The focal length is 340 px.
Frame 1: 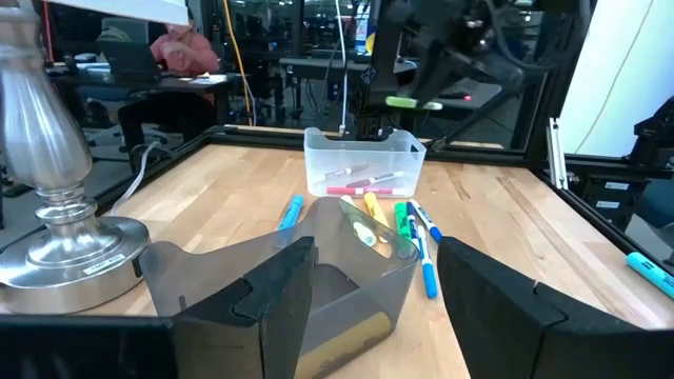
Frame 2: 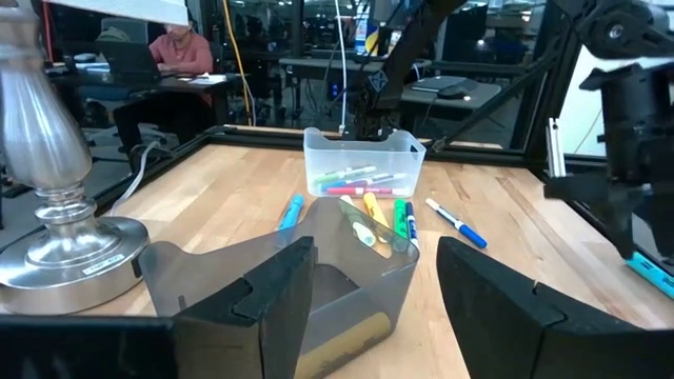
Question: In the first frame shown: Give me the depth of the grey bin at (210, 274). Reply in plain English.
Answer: 33.3 centimeters.

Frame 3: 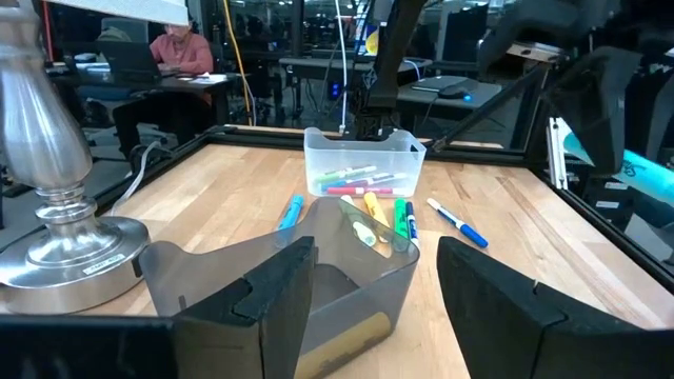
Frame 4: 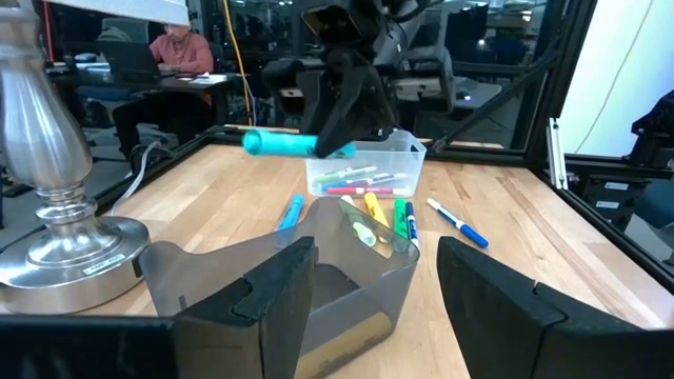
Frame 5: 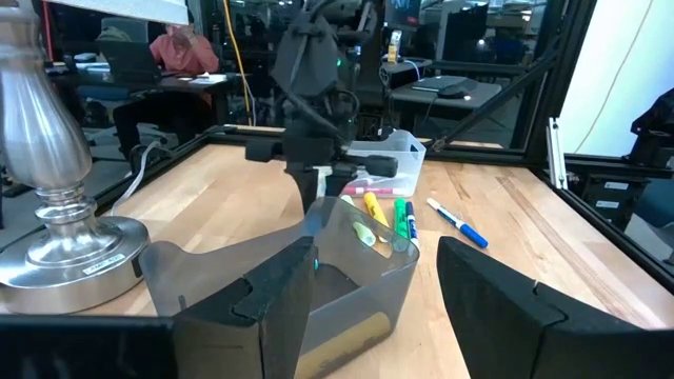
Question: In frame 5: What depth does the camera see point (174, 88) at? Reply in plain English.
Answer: Looks like 179.1 centimeters.

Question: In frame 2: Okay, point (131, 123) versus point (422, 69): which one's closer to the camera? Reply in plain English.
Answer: Pretty sure it's point (422, 69).

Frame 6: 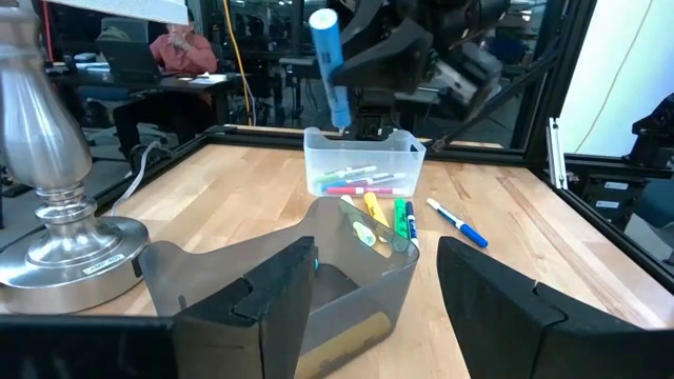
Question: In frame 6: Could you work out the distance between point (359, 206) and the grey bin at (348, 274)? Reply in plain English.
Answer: Approximately 17.3 centimeters.

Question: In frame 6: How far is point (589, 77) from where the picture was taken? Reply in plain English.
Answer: Roughly 184.3 centimeters.

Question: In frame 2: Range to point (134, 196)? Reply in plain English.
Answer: Looks like 50.0 centimeters.

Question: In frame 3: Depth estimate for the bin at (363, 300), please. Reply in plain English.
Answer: 25.0 centimeters from the camera.

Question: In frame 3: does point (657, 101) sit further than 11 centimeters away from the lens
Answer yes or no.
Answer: yes

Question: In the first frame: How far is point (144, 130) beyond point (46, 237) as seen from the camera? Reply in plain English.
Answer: Estimated 231.6 centimeters.

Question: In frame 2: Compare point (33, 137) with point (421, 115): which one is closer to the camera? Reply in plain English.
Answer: Point (33, 137) is the nearer one.

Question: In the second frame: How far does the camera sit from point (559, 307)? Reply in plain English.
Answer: I'd say 6.4 centimeters.

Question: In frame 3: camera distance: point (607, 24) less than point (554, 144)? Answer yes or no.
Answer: yes

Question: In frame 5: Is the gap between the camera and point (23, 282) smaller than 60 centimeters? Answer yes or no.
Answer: yes

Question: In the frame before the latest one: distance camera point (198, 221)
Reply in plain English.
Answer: Estimated at 45.5 centimeters.

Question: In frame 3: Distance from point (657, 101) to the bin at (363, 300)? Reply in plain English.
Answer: Around 24.4 centimeters, point to point.

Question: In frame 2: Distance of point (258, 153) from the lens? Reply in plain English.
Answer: Point (258, 153) sits about 71.2 centimeters away.

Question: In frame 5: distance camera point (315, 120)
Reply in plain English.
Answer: Maybe 34.4 centimeters.

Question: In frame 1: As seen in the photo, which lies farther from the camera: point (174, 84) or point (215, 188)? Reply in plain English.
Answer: That would be point (174, 84).

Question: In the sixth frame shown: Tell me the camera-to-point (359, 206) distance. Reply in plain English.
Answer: About 52.9 centimeters.

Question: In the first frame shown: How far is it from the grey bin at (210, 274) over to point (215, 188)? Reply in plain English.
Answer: Straight line: 26.1 centimeters.

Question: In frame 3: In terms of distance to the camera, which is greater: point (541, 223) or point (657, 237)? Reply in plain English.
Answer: Farther: point (657, 237)

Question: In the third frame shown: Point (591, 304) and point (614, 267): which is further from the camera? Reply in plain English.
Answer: Farther: point (614, 267)

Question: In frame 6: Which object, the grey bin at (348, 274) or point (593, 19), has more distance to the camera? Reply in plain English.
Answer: Point (593, 19).

